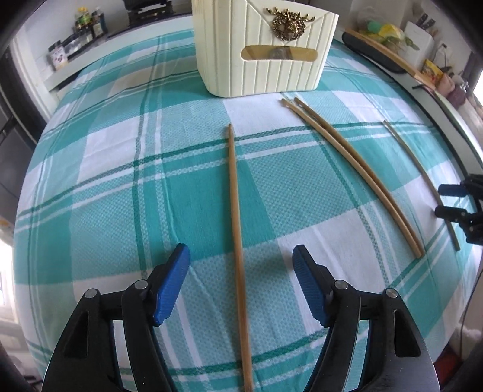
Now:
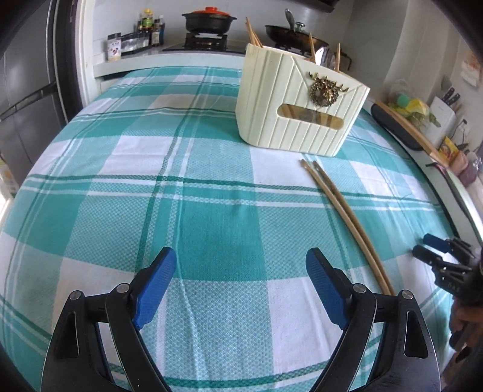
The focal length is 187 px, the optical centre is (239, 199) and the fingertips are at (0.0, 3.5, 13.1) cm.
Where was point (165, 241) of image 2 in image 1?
[160, 227]
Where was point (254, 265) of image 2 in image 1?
[259, 225]
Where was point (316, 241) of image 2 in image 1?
[318, 183]
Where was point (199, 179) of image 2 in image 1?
[176, 149]
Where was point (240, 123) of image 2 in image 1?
[205, 78]
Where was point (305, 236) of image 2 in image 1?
[305, 180]
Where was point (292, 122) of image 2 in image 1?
[261, 63]
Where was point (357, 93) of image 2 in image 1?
[326, 21]
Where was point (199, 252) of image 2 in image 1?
[198, 227]
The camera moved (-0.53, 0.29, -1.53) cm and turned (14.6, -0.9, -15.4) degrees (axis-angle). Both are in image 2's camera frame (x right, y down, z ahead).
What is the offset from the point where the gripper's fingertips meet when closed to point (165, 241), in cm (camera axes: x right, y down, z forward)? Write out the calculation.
Same point in image 1: (160, 227)
Lens distortion: small
With the camera's turn undone = (160, 227) rotated by (-14.6, 0.9, 15.4) degrees = (148, 254)
Disparity in x = 148 - 165 = -17 px
Pixels from centre = 148 - 239 = -91 px
Depth = (focal length × move right - pixels from centre × move ahead) / disparity = (187 × (-0.53) - (-91) × (-1.53)) / (-17) = (-99.11 - 139.23) / (-17) = -238.34 / (-17) = 14.0 cm
Right of the camera ≈ -6.0 cm
Down from the camera ≈ 3.4 cm
From the fingertips = (right, down, depth) - fingertips = (-6.0, 3.4, 14.0) - (0.0, 3.5, 13.1) = (-6.0, -0.1, 0.9) cm
Between the fingers? no
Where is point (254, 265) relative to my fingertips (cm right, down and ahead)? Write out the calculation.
Same point in image 1: (259, 225)
Lens distortion: too large to triangulate
Depth ≈ 13.7 cm
Right of the camera ≈ 1.1 cm
Down from the camera ≈ 5.1 cm
From the fingertips = (right, down, depth) - fingertips = (1.1, 5.1, 13.7) - (0.0, 3.5, 13.1) = (1.1, 1.6, 0.6) cm
Between the fingers? maybe
